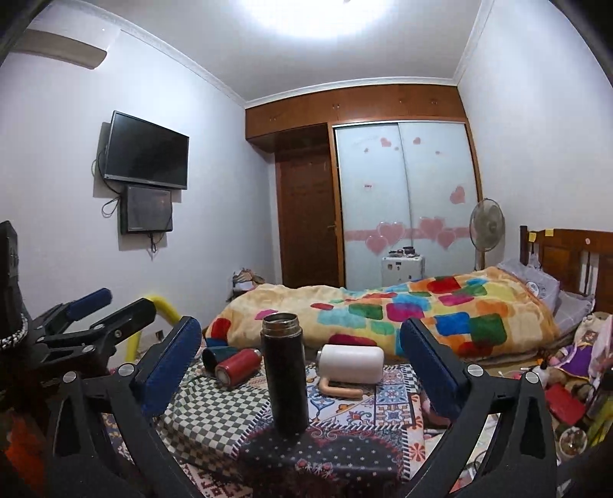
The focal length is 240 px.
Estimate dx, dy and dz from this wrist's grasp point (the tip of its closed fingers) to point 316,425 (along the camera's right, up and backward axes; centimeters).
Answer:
(2.8, -25.8, -20.1)

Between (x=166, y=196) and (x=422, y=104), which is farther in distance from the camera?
(x=422, y=104)

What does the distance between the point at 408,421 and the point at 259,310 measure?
0.794 m

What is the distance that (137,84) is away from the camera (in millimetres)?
1043

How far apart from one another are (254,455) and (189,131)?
212.8 centimetres

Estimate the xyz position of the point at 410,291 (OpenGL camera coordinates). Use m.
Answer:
(0.594, -0.197, -1.159)

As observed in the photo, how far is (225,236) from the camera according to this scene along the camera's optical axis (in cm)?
222.5

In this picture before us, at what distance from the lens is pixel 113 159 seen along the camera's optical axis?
95.5 centimetres

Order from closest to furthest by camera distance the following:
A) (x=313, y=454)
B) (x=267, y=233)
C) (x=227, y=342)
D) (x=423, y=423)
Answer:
(x=313, y=454)
(x=423, y=423)
(x=227, y=342)
(x=267, y=233)

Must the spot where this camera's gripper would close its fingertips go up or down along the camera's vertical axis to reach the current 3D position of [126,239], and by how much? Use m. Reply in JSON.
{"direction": "up", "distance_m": 0.125}

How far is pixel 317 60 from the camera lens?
1706 mm

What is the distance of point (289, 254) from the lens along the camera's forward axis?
3258 mm

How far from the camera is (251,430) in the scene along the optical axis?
31.9 cm

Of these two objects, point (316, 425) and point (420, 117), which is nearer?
point (316, 425)

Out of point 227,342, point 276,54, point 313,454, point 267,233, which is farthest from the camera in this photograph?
point 267,233

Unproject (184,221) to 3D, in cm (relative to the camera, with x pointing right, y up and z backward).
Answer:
(-90.0, 25.8, -169.4)

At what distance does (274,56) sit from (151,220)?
1.799 meters

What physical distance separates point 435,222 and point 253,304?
191.1 centimetres

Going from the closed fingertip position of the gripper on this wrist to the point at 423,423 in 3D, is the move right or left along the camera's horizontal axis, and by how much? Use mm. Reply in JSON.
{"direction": "right", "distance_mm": 213}

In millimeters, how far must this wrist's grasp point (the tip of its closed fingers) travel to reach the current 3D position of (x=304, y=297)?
1073

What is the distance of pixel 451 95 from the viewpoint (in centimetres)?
176.5

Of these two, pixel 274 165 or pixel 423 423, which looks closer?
pixel 423 423

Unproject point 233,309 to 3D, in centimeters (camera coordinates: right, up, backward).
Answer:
(-30.2, -25.4, -104.2)

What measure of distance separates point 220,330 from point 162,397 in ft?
3.216

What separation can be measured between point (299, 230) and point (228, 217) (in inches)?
44.71

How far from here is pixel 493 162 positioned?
1459 millimetres

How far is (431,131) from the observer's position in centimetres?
193.2
